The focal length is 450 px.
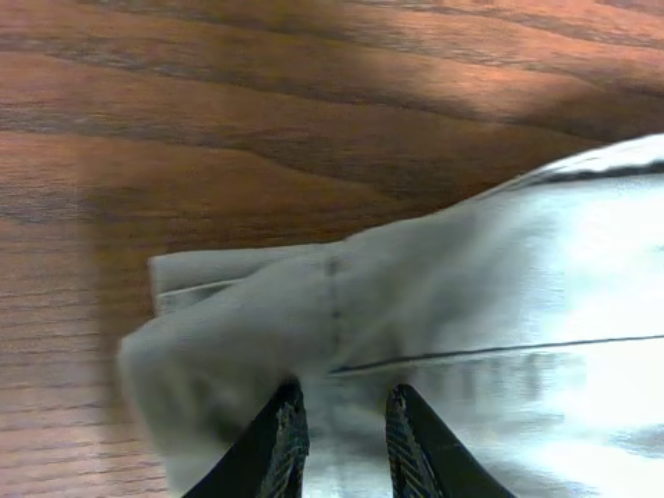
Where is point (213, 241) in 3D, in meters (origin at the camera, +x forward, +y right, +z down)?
(0.107, -0.028, -0.002)

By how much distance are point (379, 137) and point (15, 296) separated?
0.300ft

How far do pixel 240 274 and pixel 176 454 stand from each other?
0.144ft

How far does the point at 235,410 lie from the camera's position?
0.340ft

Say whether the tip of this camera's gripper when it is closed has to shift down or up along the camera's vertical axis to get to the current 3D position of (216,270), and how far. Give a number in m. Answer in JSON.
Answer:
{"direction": "up", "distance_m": 0.029}

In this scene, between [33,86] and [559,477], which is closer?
[33,86]

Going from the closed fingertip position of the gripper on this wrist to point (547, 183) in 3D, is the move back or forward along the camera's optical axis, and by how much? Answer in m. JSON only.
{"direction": "forward", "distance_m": 0.020}

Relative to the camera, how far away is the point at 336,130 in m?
0.111

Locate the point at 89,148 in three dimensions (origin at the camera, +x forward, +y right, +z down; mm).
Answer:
(102, -54, -23)

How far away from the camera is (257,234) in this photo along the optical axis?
0.109 metres

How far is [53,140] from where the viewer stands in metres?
0.101

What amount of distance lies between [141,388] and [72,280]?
2.9 cm

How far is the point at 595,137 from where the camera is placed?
4.84 inches

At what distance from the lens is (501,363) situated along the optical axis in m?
0.113

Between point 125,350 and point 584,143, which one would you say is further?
point 584,143

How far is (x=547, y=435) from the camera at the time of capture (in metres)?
0.117

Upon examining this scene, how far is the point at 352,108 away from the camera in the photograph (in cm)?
11.1

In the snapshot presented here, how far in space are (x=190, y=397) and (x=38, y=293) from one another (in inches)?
1.62

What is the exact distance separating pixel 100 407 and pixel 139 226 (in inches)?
1.69

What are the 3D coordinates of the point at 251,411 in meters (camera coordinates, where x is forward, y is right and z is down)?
(0.104, -0.019, 0.038)

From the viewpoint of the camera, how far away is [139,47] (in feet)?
0.337

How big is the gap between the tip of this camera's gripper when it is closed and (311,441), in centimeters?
1.8

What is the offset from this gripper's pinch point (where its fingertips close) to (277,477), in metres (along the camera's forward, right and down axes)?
(-0.027, -0.010, 0.001)

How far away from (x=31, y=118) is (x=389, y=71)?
8.3cm
